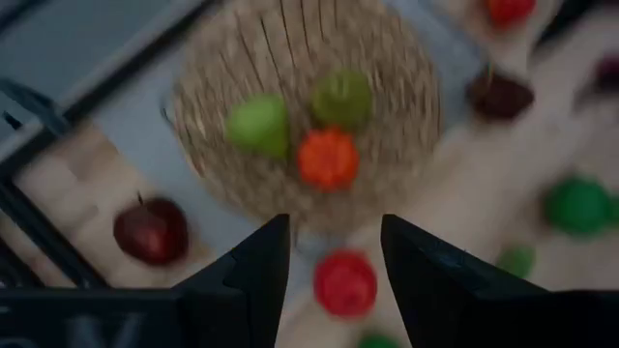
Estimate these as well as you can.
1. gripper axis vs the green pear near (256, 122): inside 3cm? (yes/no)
no
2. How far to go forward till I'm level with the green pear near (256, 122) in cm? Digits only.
26.0
